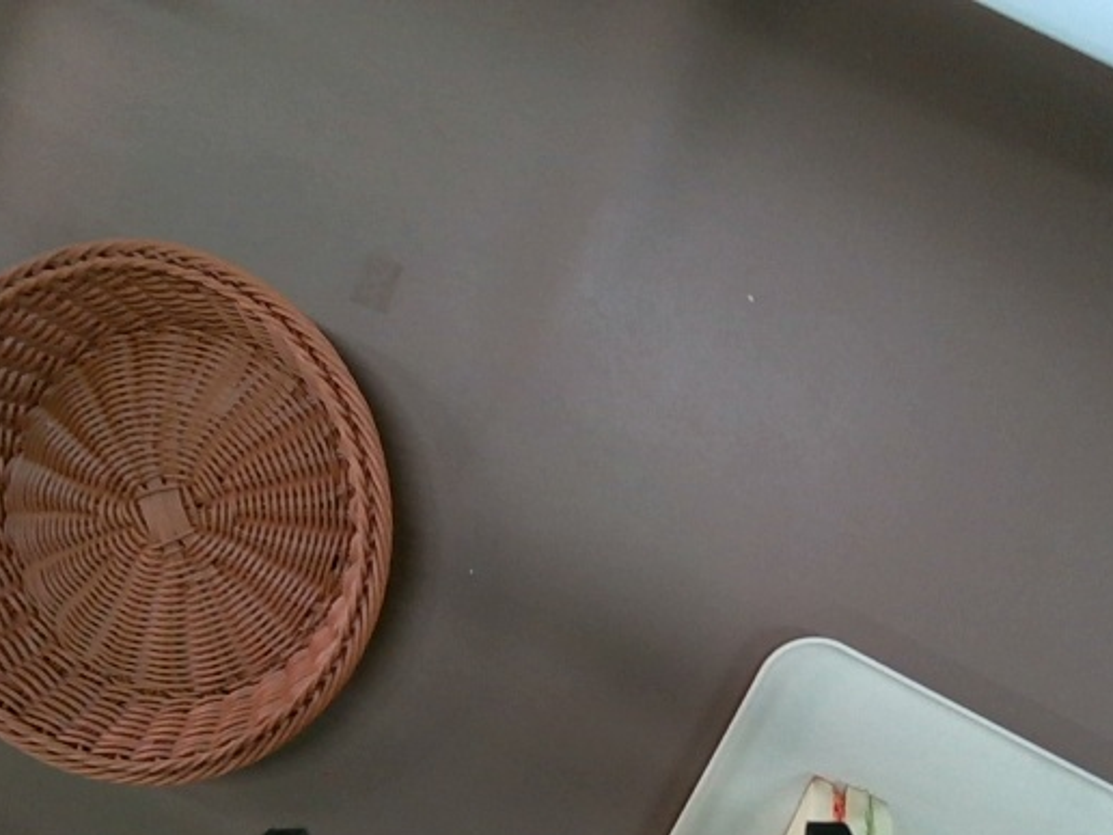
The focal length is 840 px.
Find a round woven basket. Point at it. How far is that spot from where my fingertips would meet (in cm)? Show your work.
Where the fingertips would meet: pixel (552, 798), depth ≈ 16.3 cm
Round woven basket: pixel (156, 505), depth ≈ 48.8 cm
Forward = object depth − fingertip depth = 48.8 − 16.3 = 32.5 cm
Right of the fingertips ≈ -25.7 cm
Down from the fingertips ≈ -6.7 cm
Total distance = √(forward² + right² + down²) = √(32.5² + (-25.7)² + (-6.7)²) = 42.0 cm
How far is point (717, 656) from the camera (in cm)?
48.3
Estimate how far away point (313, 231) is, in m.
0.490
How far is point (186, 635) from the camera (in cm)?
49.3
